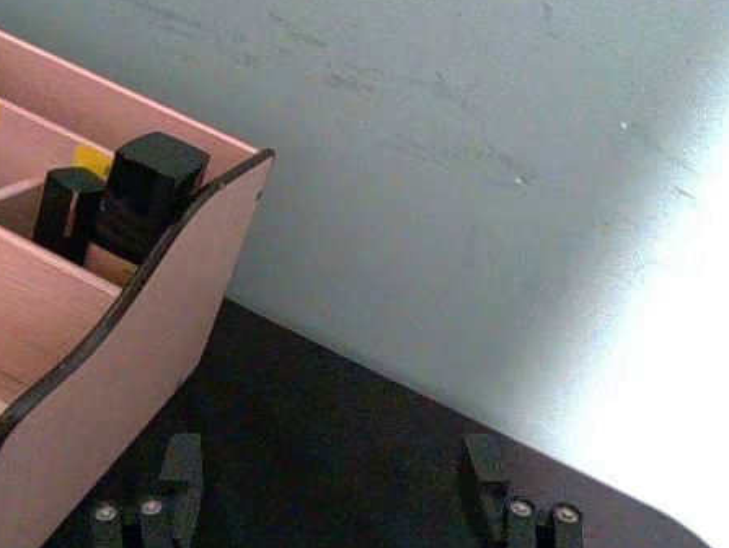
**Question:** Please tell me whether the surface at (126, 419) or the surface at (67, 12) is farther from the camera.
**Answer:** surface at (67, 12)

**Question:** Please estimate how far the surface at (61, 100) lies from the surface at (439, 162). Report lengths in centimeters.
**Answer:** 21.9

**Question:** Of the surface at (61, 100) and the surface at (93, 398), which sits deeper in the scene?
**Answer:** surface at (61, 100)

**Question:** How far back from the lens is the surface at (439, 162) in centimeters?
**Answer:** 39.6

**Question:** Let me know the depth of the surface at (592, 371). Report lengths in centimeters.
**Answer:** 42.9

